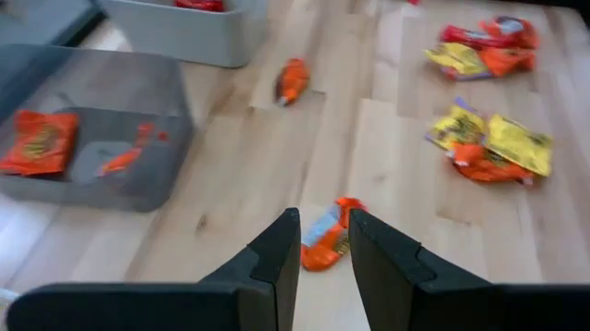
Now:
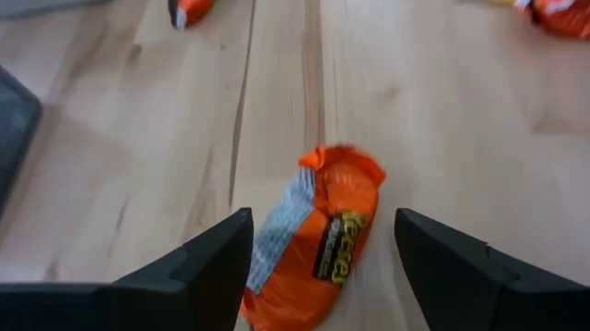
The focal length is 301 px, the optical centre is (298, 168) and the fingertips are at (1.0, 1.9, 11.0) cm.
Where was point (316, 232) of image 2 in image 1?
[337, 231]
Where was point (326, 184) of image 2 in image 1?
[345, 214]
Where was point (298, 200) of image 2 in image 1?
[331, 217]
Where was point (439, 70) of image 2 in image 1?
[406, 174]
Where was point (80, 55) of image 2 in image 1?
[216, 101]
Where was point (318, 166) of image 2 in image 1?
[343, 205]
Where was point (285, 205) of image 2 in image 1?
[326, 217]
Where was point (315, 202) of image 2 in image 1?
[339, 220]
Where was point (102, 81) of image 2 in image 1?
[230, 123]
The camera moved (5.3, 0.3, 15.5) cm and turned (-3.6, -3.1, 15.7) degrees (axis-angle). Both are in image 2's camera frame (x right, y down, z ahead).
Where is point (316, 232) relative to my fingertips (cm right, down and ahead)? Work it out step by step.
Match in image 1: (337, 231)
Lens distortion: small
With the camera's turn undone = (337, 231) rotated by (3.6, 3.1, -15.7) degrees = (366, 197)
Shift in x = 366 - 316 = 50 px
Pixels from centre = 366 - 298 = 68 px
Depth = (focal length * move right - pixels from centre * move ahead) / shift = (301 * 5.3 - 68 * 15.5) / 50 = (1595.3 - 1054) / 50 = 541.3 / 50 = 10.8 cm
Right of the camera = (x - centre x) * depth / focal length = (316 - 298) * 10.8 / 301 = 0.6 cm
Down from the camera = (y - centre y) * depth / focal length = (232 - 168) * 10.8 / 301 = 2.3 cm
From the fingertips = (right, down, depth) - fingertips = (0.6, 2.3, 10.8) - (1.0, 1.9, 11.0) = (-0.4, 0.4, -0.2) cm
Would closing now pinch that exact spot? yes
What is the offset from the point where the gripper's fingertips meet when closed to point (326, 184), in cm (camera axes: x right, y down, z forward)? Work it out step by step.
Match in image 1: (345, 214)
Lens distortion: small
With the camera's turn undone = (345, 214) rotated by (3.6, 3.1, -15.7) degrees = (370, 179)
Shift in x = 370 - 326 = 44 px
Pixels from centre = 370 - 298 = 72 px
Depth = (focal length * move right - pixels from centre * move ahead) / shift = (301 * 5.3 - 72 * 15.5) / 44 = (1595.3 - 1116) / 44 = 479.3 / 44 = 10.9 cm
Right of the camera = (x - centre x) * depth / focal length = (326 - 298) * 10.9 / 301 = 1.0 cm
Down from the camera = (y - centre y) * depth / focal length = (184 - 168) * 10.9 / 301 = 0.6 cm
From the fingertips = (right, down, depth) - fingertips = (1.0, 0.6, 10.9) - (1.0, 1.9, 11.0) = (0.0, -1.3, -0.1) cm
Would closing now pinch that exact spot? maybe
